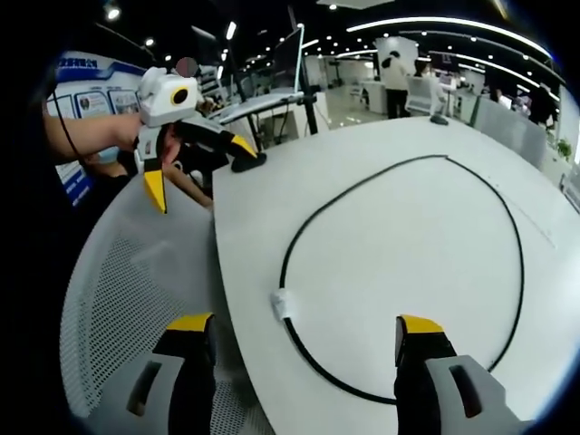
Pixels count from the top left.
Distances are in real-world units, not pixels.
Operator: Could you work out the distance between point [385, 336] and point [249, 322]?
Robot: 0.146 m
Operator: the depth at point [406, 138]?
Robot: 0.488 m
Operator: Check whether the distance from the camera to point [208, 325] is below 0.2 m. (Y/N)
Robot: Y
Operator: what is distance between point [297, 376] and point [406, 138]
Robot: 0.639 m
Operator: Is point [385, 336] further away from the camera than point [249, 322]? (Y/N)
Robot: N
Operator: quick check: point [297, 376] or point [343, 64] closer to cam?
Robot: point [297, 376]
